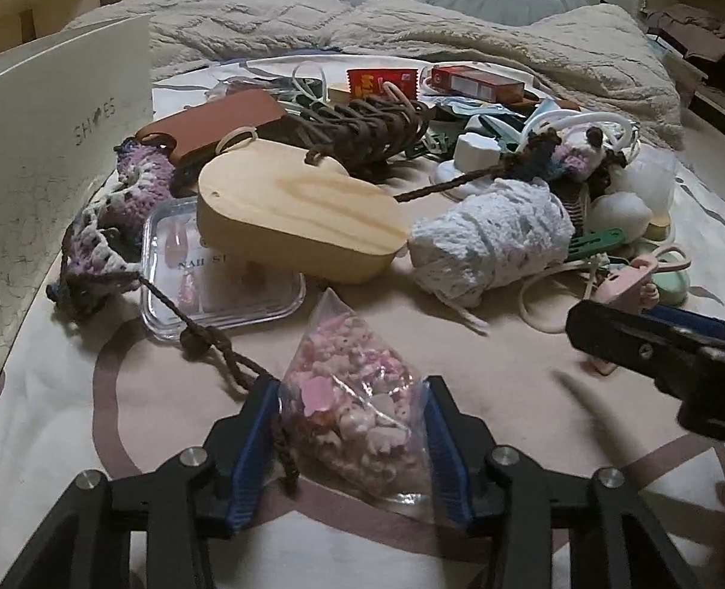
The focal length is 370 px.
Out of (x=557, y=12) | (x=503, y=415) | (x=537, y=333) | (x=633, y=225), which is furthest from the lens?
(x=557, y=12)

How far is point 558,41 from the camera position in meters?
0.47

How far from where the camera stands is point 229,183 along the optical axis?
0.13m

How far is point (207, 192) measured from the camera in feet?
0.42

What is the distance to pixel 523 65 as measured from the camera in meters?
0.45

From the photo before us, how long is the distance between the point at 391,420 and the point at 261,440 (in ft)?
0.12

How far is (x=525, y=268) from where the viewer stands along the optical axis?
0.481ft

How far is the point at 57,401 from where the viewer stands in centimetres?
10.7

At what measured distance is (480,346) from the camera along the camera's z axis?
0.14m

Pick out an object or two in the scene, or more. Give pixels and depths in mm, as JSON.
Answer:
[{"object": "bead bag", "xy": [356, 422], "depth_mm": 99}]

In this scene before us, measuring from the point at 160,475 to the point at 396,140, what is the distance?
0.708ft

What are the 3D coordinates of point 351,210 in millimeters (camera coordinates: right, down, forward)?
(-5, -35, 150)

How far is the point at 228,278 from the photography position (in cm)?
15.6

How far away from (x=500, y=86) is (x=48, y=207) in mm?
377

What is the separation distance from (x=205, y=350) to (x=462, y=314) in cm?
10.5

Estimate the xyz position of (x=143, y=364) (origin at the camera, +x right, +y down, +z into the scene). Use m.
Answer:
(-0.087, 0.028, 0.127)

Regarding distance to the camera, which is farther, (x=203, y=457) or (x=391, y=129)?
(x=391, y=129)

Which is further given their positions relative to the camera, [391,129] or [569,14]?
[569,14]
